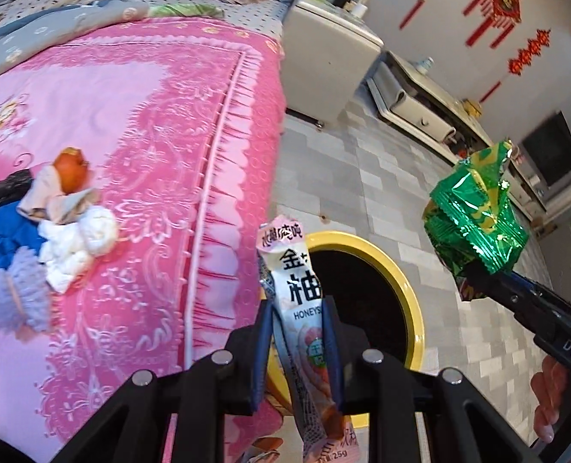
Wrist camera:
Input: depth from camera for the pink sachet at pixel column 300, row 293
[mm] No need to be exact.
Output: 119 mm
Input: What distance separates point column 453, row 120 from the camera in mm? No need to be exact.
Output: 1769 mm
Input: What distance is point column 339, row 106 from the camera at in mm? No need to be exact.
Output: 1258 mm
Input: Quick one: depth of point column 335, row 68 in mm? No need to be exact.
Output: 1064 mm
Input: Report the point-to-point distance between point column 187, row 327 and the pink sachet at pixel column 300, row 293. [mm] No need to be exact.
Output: 127 mm
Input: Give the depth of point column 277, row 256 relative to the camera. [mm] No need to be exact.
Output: 127 mm
